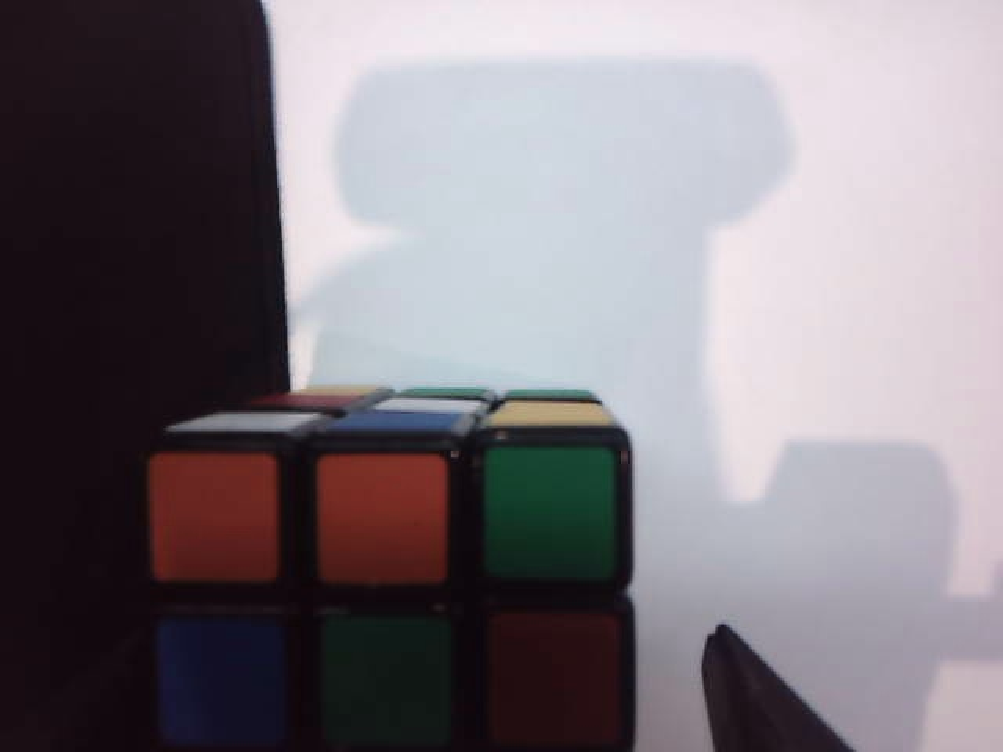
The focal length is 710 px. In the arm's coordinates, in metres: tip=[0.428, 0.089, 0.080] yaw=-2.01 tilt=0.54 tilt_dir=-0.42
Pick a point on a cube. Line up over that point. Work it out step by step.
Cube: pixel (552, 461)
Where the gripper would land: (443, 651)
Error right in the image ≈ 0.013 m
Error up in the image ≈ 0.028 m
Image right, in the arm's axes = (cos(yaw), sin(yaw)) = (cos(-2.01), sin(-2.01)) = (-0.425, -0.905)
Image up, in the arm's axes = (-sin(yaw), cos(yaw)) = (0.905, -0.425)
Move = error right × image right + error up × image up = 0.013 × (-0.425, -0.905) + 0.028 × (0.905, -0.425) = (0.020, -0.024) m
Goal = tip + move = (0.428, 0.089) + (0.020, -0.024) = (0.448, 0.065) m
Distance to move = √(0.020² + (-0.024)²) = 0.031 m
Already lined up (within 0.02 m)? 0.031 ≥ 0.02, so no
